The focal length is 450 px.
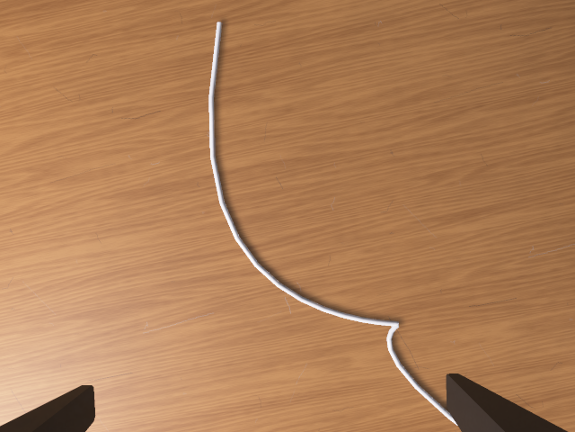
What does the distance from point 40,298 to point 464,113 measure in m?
0.37

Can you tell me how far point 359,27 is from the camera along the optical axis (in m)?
0.36

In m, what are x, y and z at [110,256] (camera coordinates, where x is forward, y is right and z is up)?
(0.370, -0.145, -0.033)

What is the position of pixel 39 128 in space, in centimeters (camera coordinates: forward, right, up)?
(36.9, -20.2, 7.1)

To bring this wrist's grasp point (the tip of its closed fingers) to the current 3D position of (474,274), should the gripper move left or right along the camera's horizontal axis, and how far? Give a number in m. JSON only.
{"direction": "right", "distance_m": 0.155}

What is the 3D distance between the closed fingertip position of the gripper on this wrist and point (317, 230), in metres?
0.24

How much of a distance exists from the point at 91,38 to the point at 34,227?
16.0 cm

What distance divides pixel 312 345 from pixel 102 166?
22.3 centimetres

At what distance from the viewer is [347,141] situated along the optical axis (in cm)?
36.3

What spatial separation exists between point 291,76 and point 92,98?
0.16 metres

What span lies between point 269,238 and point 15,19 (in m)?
0.27

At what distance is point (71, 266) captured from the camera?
371 mm

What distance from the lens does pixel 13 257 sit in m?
0.37

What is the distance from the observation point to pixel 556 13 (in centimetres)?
35.6

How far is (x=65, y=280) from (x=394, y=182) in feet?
0.92

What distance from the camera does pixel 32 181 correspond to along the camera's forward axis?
0.37 metres

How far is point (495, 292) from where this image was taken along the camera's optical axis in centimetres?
36.2

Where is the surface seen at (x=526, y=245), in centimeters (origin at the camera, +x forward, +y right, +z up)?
(36.1, 19.0, -2.3)

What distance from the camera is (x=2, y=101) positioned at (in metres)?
0.37

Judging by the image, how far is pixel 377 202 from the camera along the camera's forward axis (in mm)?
363

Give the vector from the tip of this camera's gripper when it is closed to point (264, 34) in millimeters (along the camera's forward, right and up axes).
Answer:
(230, -13, 197)
